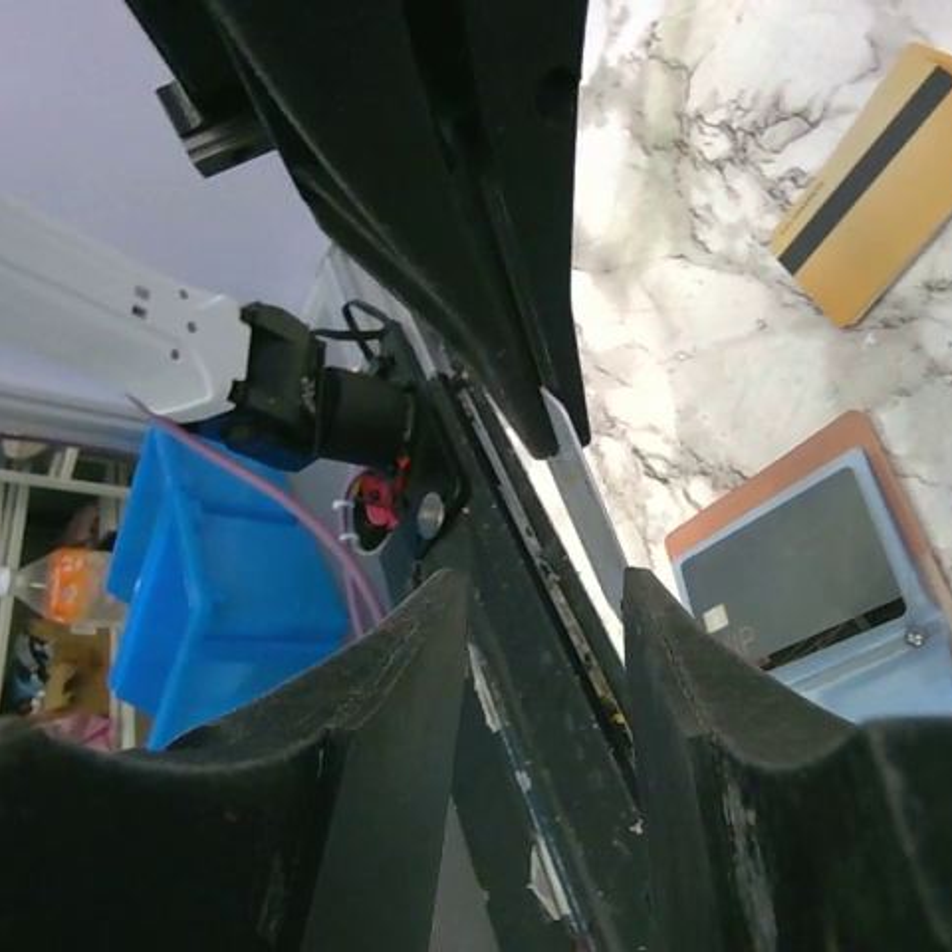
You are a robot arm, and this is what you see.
- How far forward of the tool tip is the gold card near (941,119), along the tool axis? Answer in mm. A rough figure will do.
= 188
- The gold card near (941,119) — left of the gripper or not? Write 1 for yes and 0 for no.
= 0
